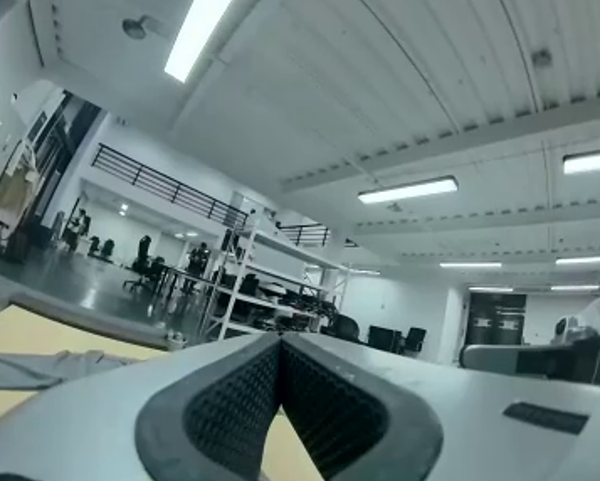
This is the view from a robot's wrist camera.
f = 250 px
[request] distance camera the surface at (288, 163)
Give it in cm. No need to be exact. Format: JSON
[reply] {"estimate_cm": 339}
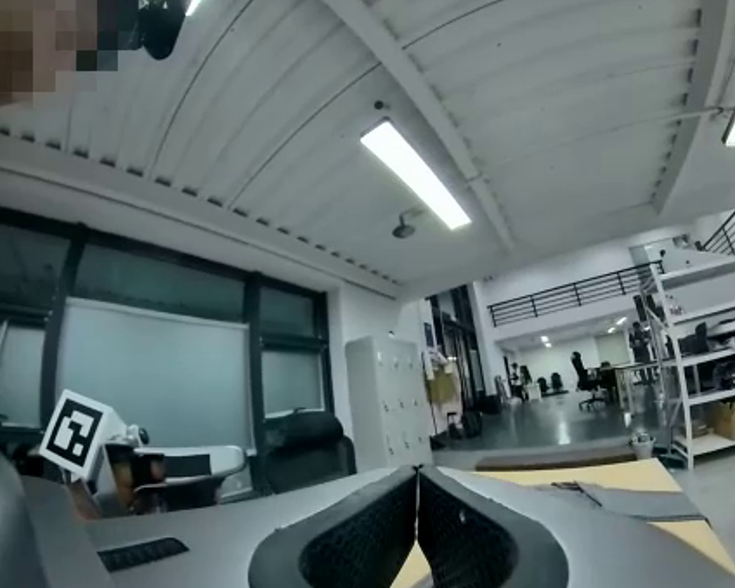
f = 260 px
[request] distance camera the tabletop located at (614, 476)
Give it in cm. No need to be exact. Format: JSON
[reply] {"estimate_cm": 52}
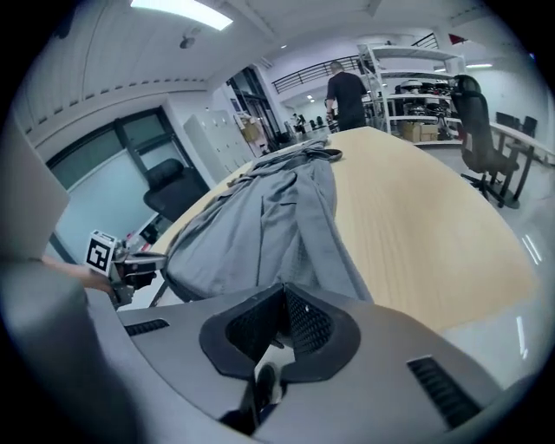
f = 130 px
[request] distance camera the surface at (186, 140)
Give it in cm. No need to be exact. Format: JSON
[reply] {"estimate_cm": 186}
